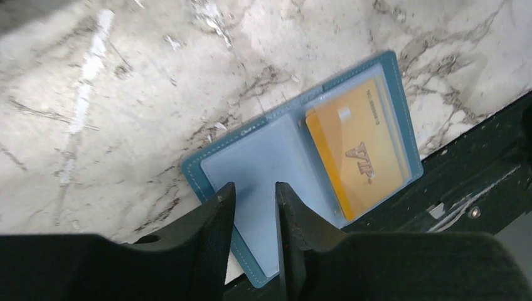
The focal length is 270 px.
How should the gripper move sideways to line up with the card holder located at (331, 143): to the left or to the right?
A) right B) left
A)

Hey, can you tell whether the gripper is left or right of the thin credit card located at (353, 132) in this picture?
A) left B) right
A)

